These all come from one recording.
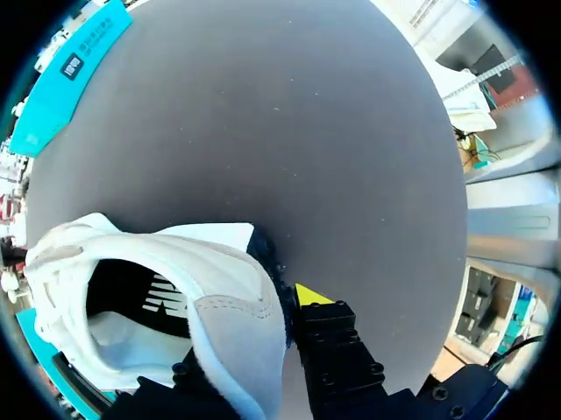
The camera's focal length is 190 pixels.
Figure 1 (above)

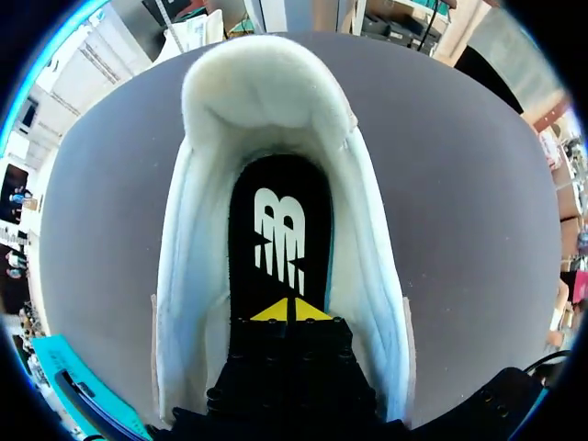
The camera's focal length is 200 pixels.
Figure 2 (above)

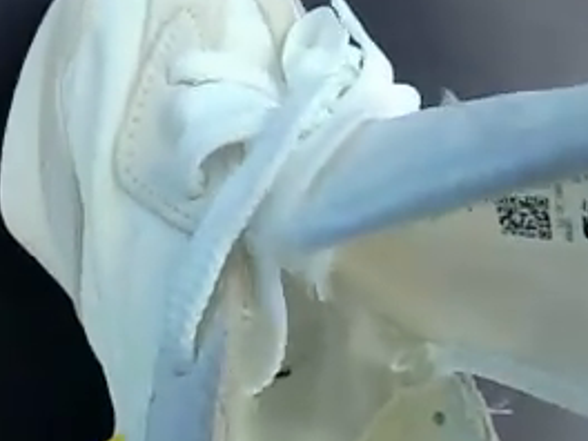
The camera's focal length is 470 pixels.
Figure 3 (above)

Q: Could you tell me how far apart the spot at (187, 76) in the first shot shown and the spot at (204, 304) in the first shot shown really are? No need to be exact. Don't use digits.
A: nine inches
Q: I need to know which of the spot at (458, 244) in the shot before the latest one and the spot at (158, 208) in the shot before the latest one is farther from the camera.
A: the spot at (158, 208) in the shot before the latest one
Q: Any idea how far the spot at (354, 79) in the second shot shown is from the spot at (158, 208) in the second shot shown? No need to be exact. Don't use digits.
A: ten inches
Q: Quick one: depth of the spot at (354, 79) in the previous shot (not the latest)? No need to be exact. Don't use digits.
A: seven inches
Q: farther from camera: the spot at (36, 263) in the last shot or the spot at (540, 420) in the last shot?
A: the spot at (540, 420) in the last shot
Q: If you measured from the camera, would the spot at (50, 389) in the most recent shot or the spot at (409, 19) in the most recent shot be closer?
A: the spot at (50, 389) in the most recent shot
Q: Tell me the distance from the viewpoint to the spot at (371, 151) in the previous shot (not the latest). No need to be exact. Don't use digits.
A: six inches
